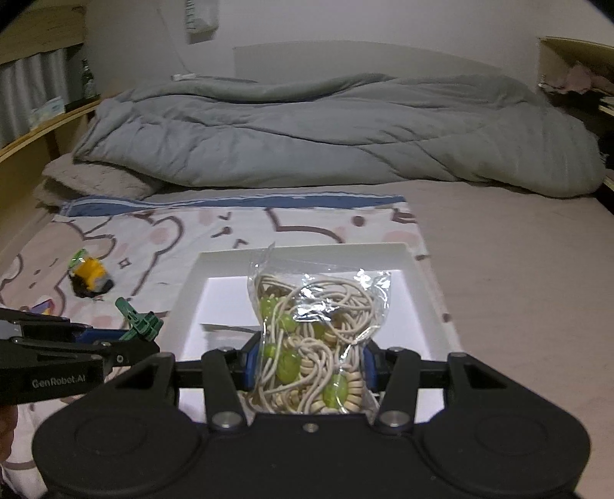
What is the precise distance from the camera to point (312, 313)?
13.3 cm

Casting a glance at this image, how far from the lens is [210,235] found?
509mm

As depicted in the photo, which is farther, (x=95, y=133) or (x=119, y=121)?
(x=119, y=121)

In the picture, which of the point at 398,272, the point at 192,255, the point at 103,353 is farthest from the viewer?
the point at 192,255

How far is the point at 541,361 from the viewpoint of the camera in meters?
0.281

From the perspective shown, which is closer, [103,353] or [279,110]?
[103,353]

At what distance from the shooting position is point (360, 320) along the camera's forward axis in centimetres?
13.0

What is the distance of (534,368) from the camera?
0.907 feet

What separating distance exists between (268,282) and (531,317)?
0.415 metres

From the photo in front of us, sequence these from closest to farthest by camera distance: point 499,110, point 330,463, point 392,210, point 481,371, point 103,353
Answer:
point 330,463 → point 481,371 → point 103,353 → point 392,210 → point 499,110

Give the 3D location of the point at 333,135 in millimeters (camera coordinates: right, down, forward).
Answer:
(51, -335, 678)

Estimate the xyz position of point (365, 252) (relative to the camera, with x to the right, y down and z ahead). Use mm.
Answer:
(77, -20, 417)

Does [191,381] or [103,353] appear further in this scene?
[103,353]

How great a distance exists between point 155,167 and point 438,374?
81.4 cm

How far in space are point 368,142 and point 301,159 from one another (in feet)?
0.581

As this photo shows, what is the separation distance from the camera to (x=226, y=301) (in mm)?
397

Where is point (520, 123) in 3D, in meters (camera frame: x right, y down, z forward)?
(0.677, -0.468, 0.663)

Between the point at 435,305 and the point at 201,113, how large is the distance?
0.848 m

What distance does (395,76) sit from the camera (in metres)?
0.949

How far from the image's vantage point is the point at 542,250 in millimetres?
458

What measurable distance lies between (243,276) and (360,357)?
0.344 meters

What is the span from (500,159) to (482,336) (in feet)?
1.879

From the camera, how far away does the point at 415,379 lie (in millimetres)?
73
